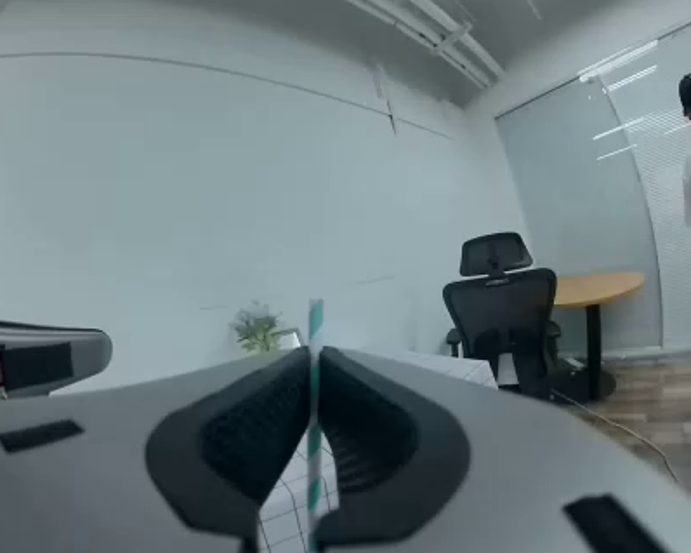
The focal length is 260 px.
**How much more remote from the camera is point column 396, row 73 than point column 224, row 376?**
Roughly 1.77 meters.

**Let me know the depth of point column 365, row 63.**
Roughly 1.62 meters.

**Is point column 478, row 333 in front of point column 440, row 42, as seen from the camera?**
Yes.

